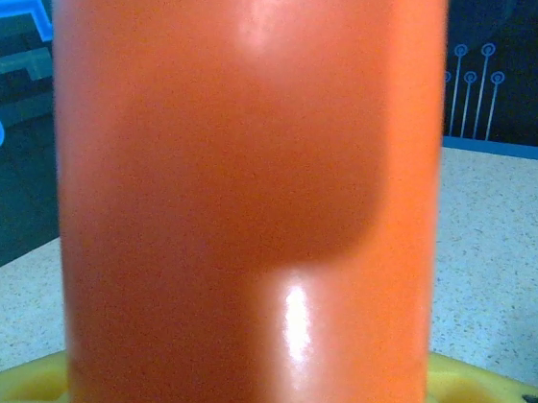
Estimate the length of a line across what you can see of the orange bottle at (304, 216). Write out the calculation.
Physical span ~ 5.0 cm
Opposite edges: (61, 216), (436, 216)
Span in the image = 436 - 61 = 375 px
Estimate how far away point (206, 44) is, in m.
0.041
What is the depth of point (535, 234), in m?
0.372
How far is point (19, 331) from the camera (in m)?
0.379
